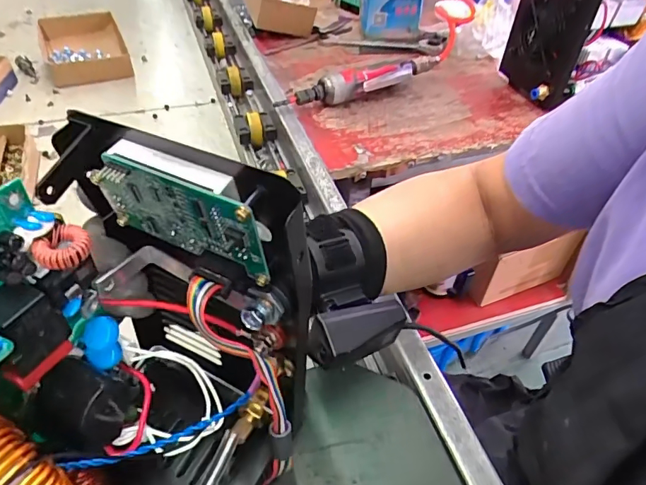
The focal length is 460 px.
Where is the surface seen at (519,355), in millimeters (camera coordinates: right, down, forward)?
(526, 304, 1240)

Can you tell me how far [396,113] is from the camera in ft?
2.08

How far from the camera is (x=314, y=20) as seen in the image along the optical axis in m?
0.78

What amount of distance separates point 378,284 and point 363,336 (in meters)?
0.05

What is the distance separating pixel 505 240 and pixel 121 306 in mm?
276

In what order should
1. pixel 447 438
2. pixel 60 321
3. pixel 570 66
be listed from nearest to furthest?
pixel 60 321
pixel 447 438
pixel 570 66

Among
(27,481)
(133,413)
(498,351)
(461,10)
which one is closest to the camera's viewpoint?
(27,481)

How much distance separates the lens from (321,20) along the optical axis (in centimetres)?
79.9

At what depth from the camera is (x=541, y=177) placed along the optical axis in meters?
0.30

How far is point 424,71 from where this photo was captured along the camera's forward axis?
2.235ft

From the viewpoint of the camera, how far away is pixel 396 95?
667 millimetres

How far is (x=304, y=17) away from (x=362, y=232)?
0.58 metres

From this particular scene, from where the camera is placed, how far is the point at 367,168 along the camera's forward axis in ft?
1.81

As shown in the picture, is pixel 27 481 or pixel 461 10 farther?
pixel 461 10

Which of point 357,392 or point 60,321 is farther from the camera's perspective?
point 357,392

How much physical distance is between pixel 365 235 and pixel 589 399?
0.16m

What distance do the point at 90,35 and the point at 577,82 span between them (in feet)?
2.81

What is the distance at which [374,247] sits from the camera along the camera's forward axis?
1.062ft

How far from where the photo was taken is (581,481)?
0.23 m

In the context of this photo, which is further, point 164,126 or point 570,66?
point 164,126

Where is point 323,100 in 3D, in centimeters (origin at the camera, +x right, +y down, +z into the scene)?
(0.0, -19.1, 62.4)

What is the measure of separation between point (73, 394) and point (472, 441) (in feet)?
0.82

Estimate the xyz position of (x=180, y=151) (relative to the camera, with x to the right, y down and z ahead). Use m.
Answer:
(-0.060, -0.038, 0.194)
